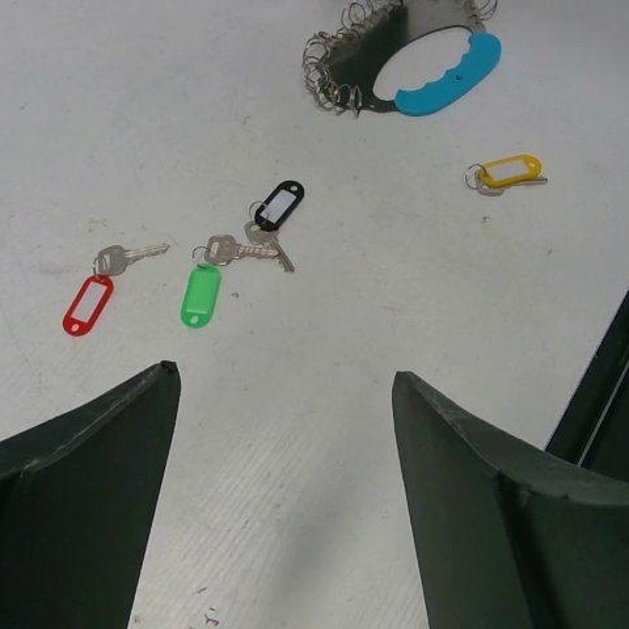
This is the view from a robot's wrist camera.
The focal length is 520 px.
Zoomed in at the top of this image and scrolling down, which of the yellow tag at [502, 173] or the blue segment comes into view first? the blue segment
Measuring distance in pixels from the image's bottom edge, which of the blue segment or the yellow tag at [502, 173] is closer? the yellow tag
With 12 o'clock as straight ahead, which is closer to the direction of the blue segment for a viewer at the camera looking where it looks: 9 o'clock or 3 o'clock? 3 o'clock
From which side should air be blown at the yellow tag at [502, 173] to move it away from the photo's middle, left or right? left
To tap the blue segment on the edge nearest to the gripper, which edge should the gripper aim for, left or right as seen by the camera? left
